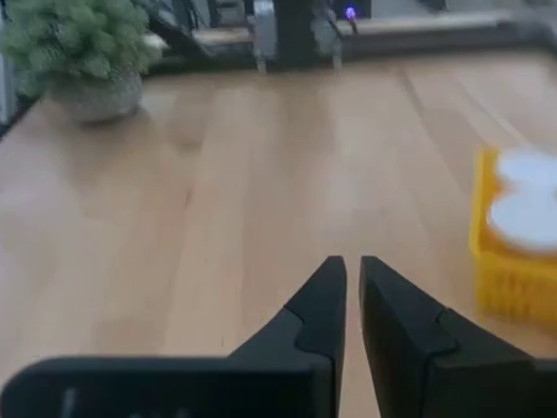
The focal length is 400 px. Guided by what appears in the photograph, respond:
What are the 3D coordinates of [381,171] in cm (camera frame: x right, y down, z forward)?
(9.6, -3.5, 36.8)

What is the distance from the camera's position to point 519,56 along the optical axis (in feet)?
1.809

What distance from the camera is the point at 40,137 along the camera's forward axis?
18.61 inches

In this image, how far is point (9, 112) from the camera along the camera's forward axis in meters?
0.507

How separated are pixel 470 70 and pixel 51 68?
0.494 metres

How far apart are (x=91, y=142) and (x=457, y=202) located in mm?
379

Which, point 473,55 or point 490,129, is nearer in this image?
point 490,129

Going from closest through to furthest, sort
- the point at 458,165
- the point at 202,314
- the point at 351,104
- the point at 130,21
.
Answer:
the point at 202,314 < the point at 458,165 < the point at 130,21 < the point at 351,104

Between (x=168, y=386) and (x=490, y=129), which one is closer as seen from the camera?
(x=168, y=386)

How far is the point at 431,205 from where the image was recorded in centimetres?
32.6

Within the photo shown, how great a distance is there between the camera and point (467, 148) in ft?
1.266

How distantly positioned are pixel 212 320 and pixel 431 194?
20.6 cm

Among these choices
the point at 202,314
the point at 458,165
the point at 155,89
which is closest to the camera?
the point at 202,314

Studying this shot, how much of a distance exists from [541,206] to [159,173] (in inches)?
12.59

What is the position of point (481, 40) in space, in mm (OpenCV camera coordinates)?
(300, -249, 568)

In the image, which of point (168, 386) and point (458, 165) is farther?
point (458, 165)

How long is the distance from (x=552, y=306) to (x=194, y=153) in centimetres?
33.6

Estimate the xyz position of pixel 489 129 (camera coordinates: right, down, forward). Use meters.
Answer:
(0.224, -0.085, 0.409)

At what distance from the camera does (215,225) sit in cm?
33.2

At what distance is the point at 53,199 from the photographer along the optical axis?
14.89 inches

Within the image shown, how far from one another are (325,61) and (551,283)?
1.499 feet

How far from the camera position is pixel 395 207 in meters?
0.327

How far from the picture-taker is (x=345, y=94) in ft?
1.635
